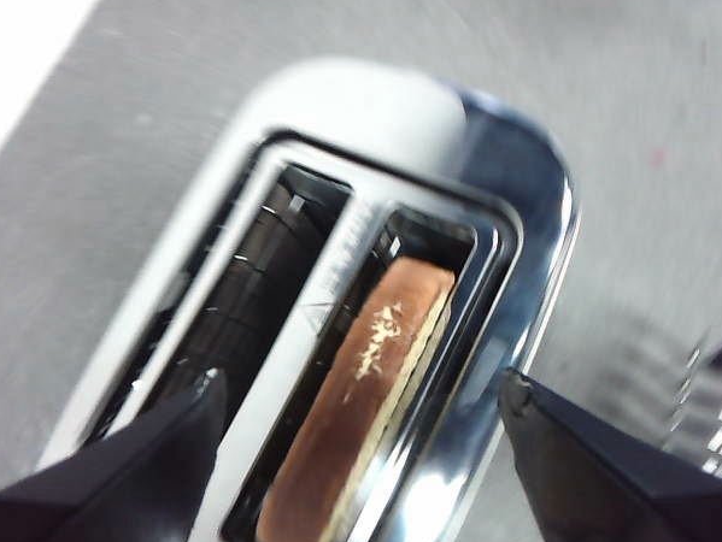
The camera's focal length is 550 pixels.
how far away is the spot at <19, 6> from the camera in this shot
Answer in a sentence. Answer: From where the picture was taken, the spot at <19, 6> is about 47.6 cm away.
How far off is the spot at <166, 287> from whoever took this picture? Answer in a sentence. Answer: Looking through the camera, the spot at <166, 287> is about 23.0 cm away.
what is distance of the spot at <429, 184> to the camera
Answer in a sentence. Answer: From where the picture was taken, the spot at <429, 184> is about 21.8 cm away.
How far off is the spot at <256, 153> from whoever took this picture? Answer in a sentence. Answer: Relative to the camera, the spot at <256, 153> sits at a depth of 24.3 cm.
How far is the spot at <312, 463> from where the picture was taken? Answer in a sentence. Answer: Along the camera's viewing axis, the spot at <312, 463> is 15.2 cm out.
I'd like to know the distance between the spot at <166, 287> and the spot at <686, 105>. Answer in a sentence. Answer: The segment joining the spot at <166, 287> and the spot at <686, 105> has a length of 36.7 cm.
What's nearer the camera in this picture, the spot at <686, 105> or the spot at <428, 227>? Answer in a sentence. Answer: The spot at <686, 105> and the spot at <428, 227> differ in depth, and the closer of them is the spot at <428, 227>.
